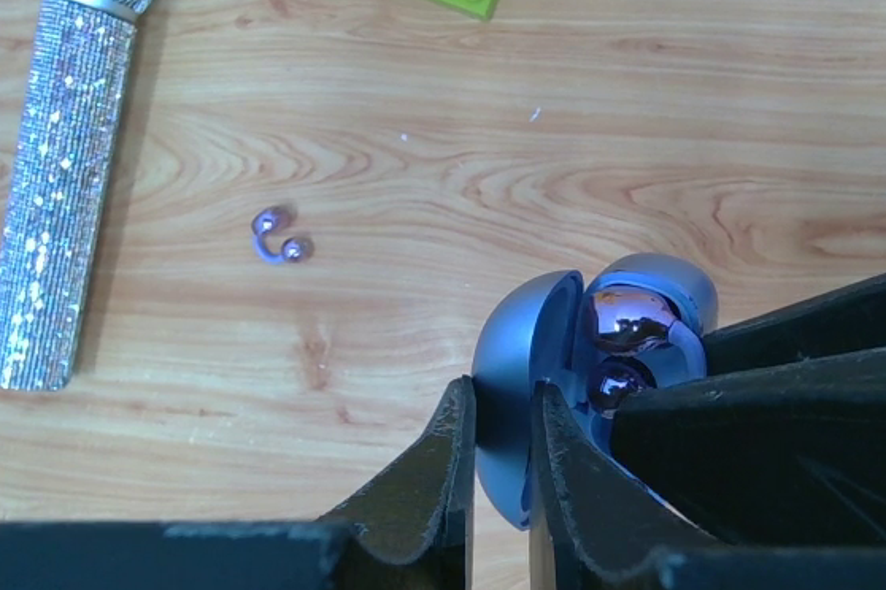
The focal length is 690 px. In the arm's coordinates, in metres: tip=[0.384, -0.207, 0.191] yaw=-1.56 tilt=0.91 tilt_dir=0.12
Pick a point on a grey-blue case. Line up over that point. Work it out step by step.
Grey-blue case: at (518, 368)
Spot straight below the gripper: (559, 360)
Gap right in the image ≈ 0.004 m
Gap up in the image ≈ 0.008 m
Image right, in the arm's axes = (cos(yaw), sin(yaw)) = (cos(-1.56), sin(-1.56)) = (0.011, -1.000)
Image up, in the arm's axes = (-sin(yaw), cos(yaw)) = (1.000, 0.011)
Move = gap right × image right + gap up × image up = 0.004 × (0.011, -1.000) + 0.008 × (1.000, 0.011) = (0.008, -0.004) m
Target = tip + move = (0.384, -0.207) + (0.008, -0.004) = (0.392, -0.211) m
Distance to move = √(0.008² + (-0.004)²) = 0.009 m
Already lined up (within 0.02 m)? 0.009 < 0.02, so yes
